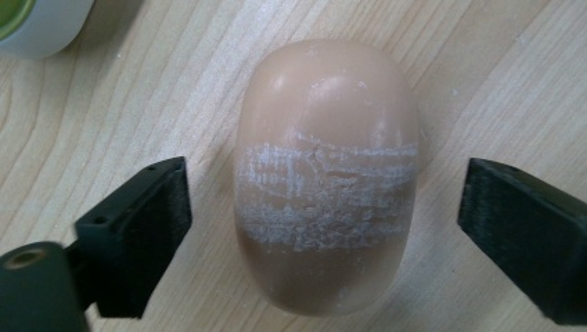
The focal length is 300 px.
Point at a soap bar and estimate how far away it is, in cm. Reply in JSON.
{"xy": [326, 172], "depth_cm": 7.5}
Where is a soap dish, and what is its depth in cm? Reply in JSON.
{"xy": [35, 24], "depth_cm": 7.9}
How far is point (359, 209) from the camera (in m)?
0.077
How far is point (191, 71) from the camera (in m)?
0.105
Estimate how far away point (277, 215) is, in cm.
7.8
